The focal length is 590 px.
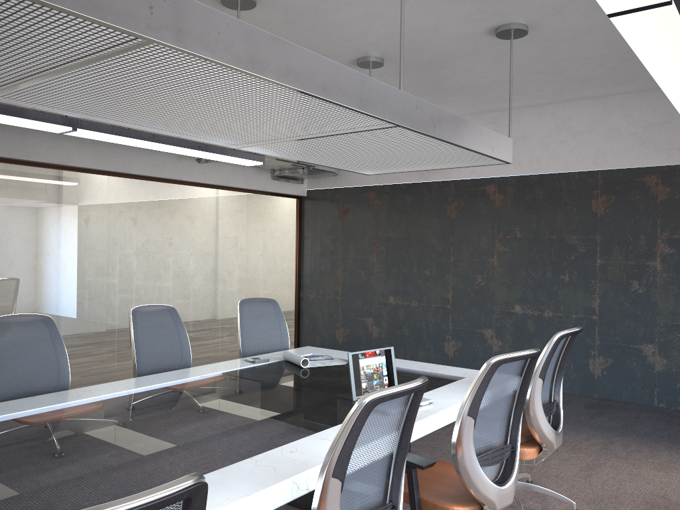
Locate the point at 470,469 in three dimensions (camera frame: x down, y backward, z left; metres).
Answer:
(0.92, -2.54, -0.56)

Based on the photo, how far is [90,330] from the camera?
6484 mm

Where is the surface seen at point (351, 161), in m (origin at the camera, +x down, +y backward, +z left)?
(-0.76, -4.74, -0.09)

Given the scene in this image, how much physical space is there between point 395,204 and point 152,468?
20.7 feet

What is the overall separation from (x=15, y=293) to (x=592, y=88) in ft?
20.6

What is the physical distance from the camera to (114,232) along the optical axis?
6.70 meters

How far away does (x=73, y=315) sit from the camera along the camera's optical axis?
20.7 feet

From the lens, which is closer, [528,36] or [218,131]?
[218,131]

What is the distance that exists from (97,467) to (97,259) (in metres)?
4.71

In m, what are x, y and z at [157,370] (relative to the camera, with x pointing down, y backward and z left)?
(0.83, -4.23, 1.31)

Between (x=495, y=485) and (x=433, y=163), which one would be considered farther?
(x=433, y=163)

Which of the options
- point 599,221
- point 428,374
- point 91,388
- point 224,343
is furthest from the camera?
point 224,343

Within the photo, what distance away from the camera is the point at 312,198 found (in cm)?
910

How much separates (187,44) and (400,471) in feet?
5.66

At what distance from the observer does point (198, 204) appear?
7641mm

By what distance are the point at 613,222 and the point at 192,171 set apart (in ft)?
16.4

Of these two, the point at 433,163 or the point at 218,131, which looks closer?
the point at 218,131

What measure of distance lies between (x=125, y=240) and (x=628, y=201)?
5.64 meters

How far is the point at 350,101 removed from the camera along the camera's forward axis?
291cm

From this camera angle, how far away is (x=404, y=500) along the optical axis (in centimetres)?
277

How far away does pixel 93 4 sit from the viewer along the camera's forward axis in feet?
6.00

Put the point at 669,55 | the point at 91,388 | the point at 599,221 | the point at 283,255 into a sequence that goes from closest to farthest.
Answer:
the point at 669,55
the point at 91,388
the point at 599,221
the point at 283,255

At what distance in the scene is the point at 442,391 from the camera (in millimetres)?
3540
